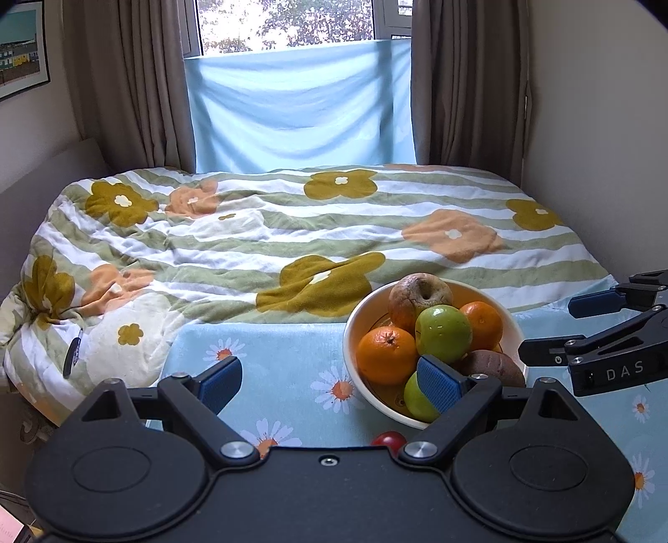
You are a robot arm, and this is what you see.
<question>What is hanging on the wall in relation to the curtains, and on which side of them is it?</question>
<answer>A framed picture hangs on the wall to the left of the curtains.</answer>
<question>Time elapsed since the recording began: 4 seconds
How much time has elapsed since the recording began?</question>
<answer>4 seconds</answer>
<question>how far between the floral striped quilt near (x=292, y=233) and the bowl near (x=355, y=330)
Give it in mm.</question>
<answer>622 mm</answer>
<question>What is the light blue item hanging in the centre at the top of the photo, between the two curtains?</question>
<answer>A piece of light blue fabric</answer>
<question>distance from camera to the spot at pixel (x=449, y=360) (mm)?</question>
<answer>258 mm</answer>
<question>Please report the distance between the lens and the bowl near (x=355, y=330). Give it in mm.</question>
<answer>331 mm</answer>
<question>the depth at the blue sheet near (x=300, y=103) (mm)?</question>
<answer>1311 mm</answer>
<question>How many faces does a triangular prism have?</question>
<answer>Five faces</answer>
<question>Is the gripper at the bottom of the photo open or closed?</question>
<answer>The gripper is open.</answer>
